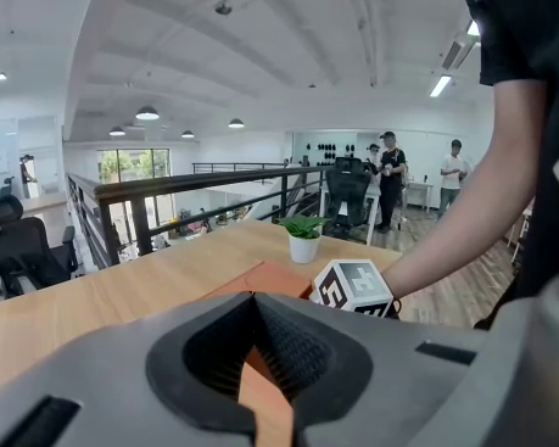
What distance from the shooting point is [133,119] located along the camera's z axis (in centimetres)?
440.6

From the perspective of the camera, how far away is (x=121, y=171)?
4341mm

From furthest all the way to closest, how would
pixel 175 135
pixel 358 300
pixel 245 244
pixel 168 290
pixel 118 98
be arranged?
pixel 175 135, pixel 118 98, pixel 245 244, pixel 168 290, pixel 358 300

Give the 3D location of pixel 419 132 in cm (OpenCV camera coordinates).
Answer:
(391.1, -235.8, 414.0)

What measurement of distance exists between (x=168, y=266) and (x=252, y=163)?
18.992 feet

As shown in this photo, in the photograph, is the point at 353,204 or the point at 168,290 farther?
the point at 353,204

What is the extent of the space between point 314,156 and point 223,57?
3817 millimetres

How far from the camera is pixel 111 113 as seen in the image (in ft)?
12.415

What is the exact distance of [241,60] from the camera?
11.043ft

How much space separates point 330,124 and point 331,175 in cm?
363.2

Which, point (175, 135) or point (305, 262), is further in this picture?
point (175, 135)

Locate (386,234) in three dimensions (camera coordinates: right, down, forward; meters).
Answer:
(1.858, 0.214, 3.047)

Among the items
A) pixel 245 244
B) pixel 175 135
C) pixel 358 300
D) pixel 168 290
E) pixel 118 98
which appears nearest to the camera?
pixel 358 300

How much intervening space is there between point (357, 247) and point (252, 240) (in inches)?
18.08

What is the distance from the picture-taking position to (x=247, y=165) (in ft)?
19.640

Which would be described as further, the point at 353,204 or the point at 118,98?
the point at 118,98

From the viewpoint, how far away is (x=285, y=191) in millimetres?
1887

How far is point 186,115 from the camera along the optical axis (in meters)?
5.719

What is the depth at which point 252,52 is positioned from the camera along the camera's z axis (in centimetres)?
311.9

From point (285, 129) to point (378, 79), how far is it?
118.63 inches

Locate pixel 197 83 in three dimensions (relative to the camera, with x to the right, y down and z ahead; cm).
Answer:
(-222.2, -396.7, 400.0)

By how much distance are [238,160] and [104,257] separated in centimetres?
576.6

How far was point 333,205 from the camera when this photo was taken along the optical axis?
2.395 metres
